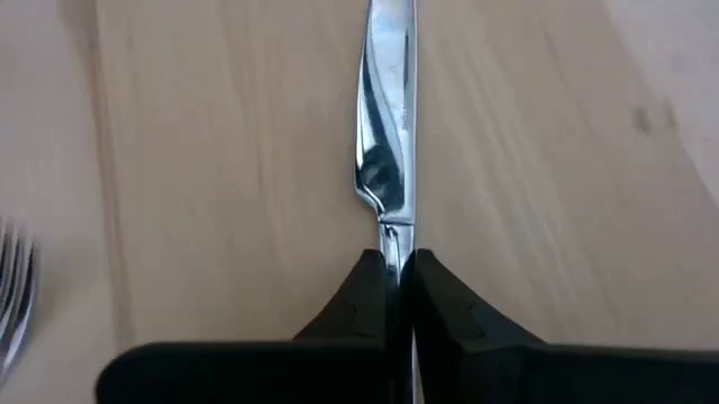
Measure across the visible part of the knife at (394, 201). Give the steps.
Actual size ≈ 1.5 cm
Edges: (365, 201), (415, 201)
Size in pixels = 415 − 365 = 50 px
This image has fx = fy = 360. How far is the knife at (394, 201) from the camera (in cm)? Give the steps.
Depth = focal length × actual size / size in pixels = 360 × 1.5 / 50 = 10.8 cm
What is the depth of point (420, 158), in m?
0.113
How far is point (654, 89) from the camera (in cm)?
11.8
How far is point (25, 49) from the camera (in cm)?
12.4
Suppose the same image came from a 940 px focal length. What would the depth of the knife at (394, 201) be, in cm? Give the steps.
Depth = focal length × actual size / size in pixels = 940 × 1.5 / 50 = 28.2 cm
